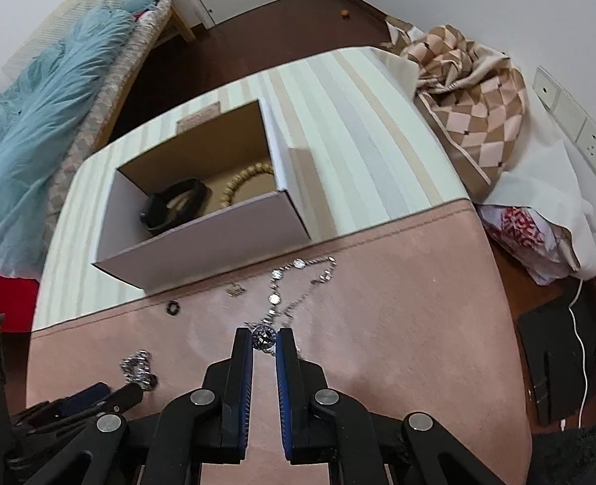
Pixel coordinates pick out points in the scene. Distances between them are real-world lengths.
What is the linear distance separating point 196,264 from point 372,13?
169.0 cm

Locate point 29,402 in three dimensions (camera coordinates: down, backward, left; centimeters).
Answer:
(22.1, -25.4, 36.8)

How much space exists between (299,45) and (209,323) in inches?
59.35

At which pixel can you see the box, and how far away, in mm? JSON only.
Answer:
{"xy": [215, 239], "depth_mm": 225}

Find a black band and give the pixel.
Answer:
[179, 204]

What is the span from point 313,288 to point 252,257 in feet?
0.20

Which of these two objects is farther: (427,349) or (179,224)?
(179,224)

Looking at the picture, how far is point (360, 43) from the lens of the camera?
3.896ft

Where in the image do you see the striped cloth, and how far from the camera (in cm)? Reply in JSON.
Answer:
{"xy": [354, 130], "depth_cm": 29.9}

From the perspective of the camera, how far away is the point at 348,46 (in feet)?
3.92

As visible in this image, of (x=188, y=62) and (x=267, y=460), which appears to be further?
(x=188, y=62)

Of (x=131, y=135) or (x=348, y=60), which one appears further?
(x=131, y=135)

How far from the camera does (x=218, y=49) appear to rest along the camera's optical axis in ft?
5.20

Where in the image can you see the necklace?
(304, 282)

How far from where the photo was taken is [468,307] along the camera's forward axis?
0.19 meters

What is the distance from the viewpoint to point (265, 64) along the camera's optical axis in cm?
129.9

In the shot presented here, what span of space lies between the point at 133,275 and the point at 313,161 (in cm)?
20.4

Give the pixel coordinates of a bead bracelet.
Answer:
(246, 182)

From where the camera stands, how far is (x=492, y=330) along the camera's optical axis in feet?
0.59

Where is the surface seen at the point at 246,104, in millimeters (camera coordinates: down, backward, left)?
(-127, -257, 44)

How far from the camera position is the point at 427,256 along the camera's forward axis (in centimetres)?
22.0

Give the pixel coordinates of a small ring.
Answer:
(172, 308)

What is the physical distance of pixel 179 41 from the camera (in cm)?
188.5
